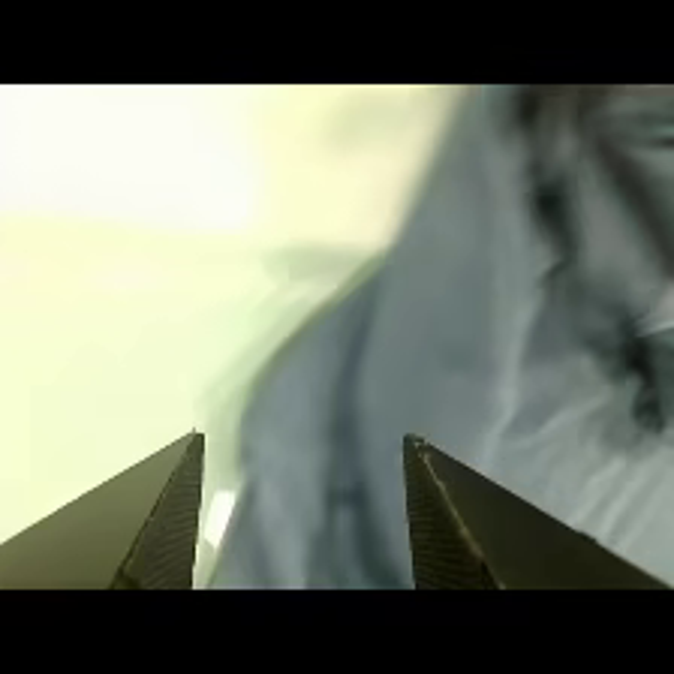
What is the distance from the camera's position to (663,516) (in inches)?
17.25

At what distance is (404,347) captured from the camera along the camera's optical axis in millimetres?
304

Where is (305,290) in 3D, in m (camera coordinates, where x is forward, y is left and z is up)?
(0.274, 0.003, 0.022)

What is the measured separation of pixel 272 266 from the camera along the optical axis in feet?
0.868

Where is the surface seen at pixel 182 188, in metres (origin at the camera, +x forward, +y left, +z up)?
(0.242, 0.044, 0.054)

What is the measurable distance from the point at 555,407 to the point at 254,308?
176 mm

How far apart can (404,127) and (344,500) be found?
15.8 cm

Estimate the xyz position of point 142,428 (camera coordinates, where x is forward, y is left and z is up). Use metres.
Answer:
(0.260, 0.062, -0.029)

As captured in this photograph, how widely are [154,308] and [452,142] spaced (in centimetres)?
13.4

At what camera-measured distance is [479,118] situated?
0.944 feet

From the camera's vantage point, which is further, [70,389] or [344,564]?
[344,564]

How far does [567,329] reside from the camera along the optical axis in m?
0.347

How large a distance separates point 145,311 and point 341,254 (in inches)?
3.06

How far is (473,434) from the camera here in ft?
1.113

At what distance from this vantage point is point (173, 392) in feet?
0.858

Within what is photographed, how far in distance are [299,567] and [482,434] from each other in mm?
106

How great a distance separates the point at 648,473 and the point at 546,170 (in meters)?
0.206

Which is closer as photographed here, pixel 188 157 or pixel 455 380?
pixel 188 157

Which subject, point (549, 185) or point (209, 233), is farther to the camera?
point (549, 185)

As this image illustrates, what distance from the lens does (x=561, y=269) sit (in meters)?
0.332

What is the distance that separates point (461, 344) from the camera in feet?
1.045
